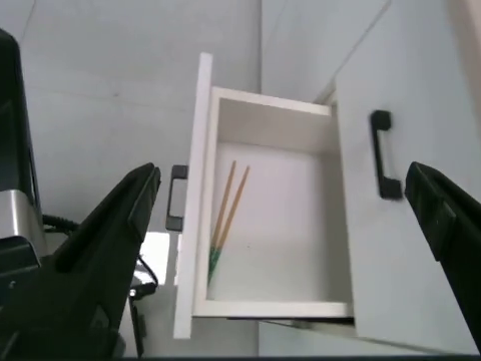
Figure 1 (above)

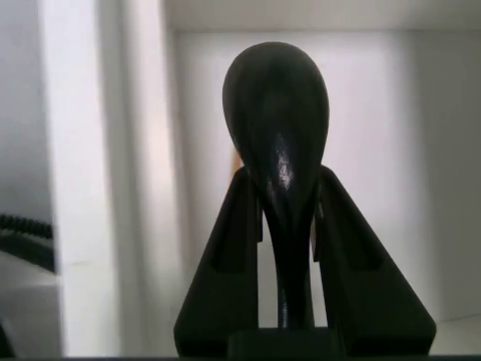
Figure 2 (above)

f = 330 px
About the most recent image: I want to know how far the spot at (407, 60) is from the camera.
27.2 centimetres
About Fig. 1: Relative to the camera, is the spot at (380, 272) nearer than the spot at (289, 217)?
yes
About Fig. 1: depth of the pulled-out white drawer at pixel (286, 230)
56.2 centimetres
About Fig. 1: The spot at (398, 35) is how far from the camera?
36.0 centimetres
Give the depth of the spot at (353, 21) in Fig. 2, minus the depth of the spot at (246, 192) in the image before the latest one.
-30.6 centimetres
